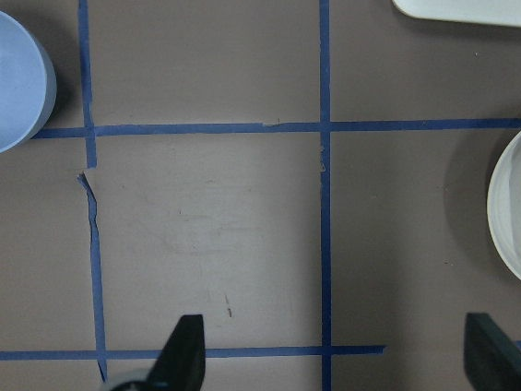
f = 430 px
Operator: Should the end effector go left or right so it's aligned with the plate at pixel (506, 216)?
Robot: Right.
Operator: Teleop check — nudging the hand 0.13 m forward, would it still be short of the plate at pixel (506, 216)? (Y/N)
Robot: Y.
